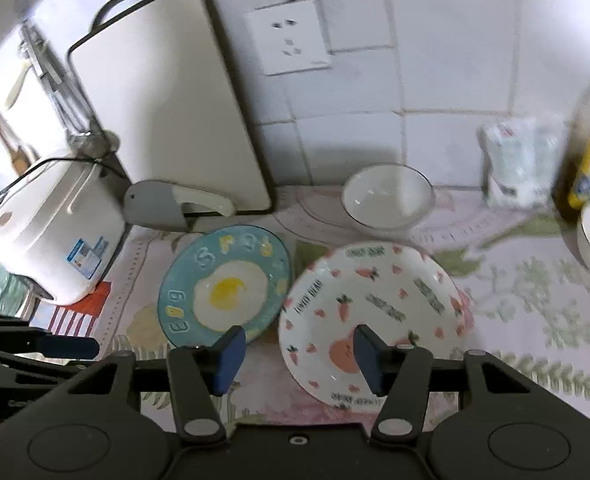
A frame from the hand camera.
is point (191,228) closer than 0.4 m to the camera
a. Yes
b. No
b.
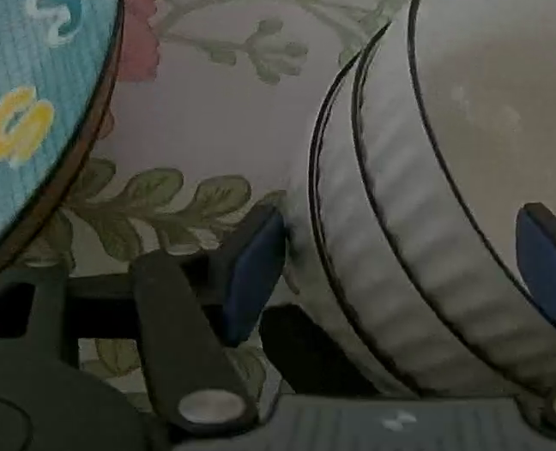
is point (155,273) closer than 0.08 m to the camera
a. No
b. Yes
a.
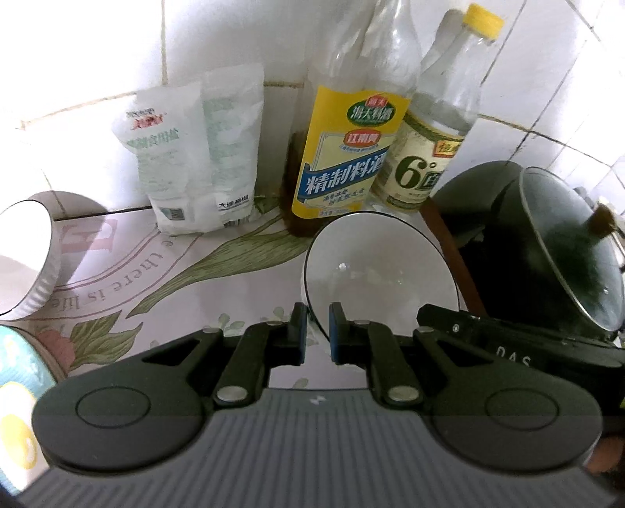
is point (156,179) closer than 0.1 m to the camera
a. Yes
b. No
b.
